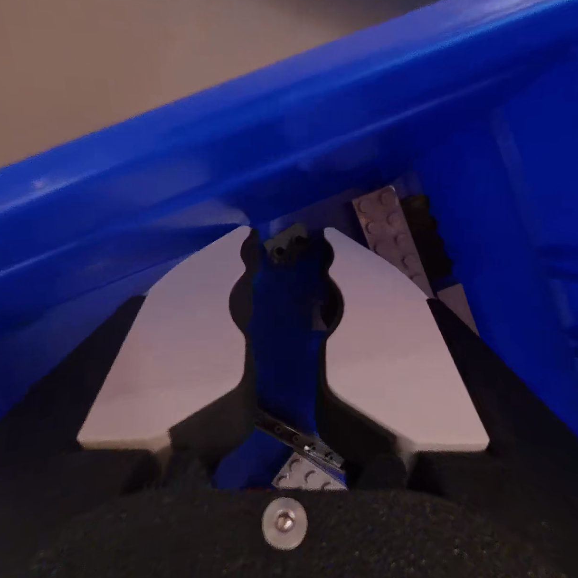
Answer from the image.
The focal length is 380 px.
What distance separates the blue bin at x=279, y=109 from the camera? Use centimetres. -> Around 4.6 cm
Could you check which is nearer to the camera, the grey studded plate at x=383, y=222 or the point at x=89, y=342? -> The point at x=89, y=342
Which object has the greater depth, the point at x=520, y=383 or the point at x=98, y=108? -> The point at x=98, y=108
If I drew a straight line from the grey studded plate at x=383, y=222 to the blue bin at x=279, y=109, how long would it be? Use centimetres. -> Around 9.6 cm
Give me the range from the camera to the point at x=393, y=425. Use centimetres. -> Around 6.7 cm
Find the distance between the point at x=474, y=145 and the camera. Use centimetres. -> Around 10.3 cm
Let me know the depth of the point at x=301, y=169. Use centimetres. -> Around 8.0 cm
